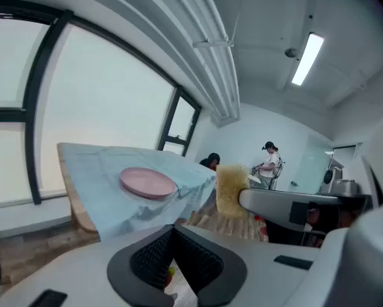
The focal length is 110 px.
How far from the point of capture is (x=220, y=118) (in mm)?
3045

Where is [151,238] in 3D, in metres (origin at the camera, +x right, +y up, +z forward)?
(-0.029, -0.066, 0.070)

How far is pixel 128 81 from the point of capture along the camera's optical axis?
106.8 centimetres

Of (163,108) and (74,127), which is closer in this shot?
(74,127)

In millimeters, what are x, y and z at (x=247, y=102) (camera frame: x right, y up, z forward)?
(1521, 1384, 2896)

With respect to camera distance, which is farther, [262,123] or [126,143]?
[262,123]

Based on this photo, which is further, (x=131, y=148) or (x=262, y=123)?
(x=262, y=123)

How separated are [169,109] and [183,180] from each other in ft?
4.546

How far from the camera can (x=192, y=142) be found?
2514 mm

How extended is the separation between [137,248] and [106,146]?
0.957 metres

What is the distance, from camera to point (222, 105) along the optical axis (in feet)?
8.131

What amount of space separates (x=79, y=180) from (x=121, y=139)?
1.114 metres

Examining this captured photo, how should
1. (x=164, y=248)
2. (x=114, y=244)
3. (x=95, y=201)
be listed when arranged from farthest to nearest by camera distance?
(x=95, y=201)
(x=164, y=248)
(x=114, y=244)

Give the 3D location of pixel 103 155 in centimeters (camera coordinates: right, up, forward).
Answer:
(-53.5, -0.2, 57.5)

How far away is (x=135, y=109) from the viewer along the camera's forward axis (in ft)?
4.204

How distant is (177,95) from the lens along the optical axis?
172.8 cm

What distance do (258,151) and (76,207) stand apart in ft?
10.583

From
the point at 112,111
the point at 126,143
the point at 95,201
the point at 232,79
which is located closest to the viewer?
the point at 95,201

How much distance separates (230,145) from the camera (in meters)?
2.982

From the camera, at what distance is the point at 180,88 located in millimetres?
1712

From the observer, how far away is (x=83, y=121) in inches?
31.59

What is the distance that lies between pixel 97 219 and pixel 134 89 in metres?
1.423

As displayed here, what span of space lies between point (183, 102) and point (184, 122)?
1.269 feet
